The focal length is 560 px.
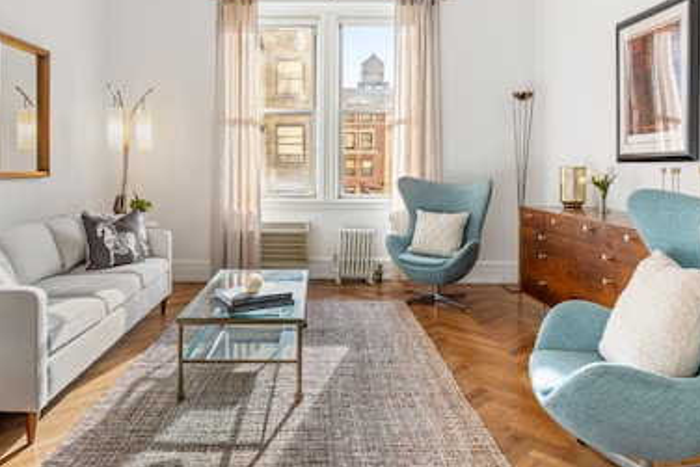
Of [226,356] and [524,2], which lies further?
[524,2]

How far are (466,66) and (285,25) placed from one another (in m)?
1.88

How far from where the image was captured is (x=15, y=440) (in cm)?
237

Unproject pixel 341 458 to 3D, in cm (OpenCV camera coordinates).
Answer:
(-5, 88, 232)

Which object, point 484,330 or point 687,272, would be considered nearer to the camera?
point 687,272

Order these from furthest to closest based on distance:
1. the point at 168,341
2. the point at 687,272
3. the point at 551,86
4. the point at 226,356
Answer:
1. the point at 551,86
2. the point at 168,341
3. the point at 226,356
4. the point at 687,272

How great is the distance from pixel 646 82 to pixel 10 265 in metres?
4.08

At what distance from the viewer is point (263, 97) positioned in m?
5.69

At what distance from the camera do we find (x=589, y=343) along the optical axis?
8.07 ft

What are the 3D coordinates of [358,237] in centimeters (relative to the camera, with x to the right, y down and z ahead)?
(6, 2, 560)

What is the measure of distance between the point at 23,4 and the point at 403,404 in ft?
12.0

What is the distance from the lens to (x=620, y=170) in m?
4.24

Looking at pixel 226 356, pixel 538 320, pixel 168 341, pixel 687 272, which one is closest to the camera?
pixel 687 272

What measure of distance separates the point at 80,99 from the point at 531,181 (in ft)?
14.2

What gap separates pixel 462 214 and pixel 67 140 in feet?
11.2

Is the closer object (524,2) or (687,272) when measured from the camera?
(687,272)

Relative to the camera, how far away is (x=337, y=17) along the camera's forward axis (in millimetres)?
5623

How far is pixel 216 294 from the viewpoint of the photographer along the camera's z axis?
9.69 ft

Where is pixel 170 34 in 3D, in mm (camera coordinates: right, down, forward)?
(-1788, -1978, 5241)

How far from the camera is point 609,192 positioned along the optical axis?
14.3 feet

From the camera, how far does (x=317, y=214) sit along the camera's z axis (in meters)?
5.77

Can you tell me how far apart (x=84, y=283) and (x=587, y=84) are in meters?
4.07

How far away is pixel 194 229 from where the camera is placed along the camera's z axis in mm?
5473
